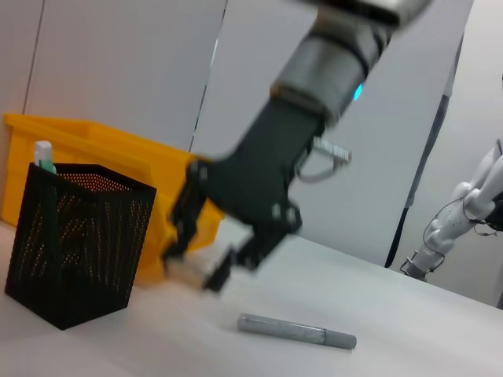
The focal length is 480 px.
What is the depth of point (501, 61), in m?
2.22
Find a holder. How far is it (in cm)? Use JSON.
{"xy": [75, 251], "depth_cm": 34.9}
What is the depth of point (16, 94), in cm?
51.8
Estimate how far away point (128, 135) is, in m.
0.61
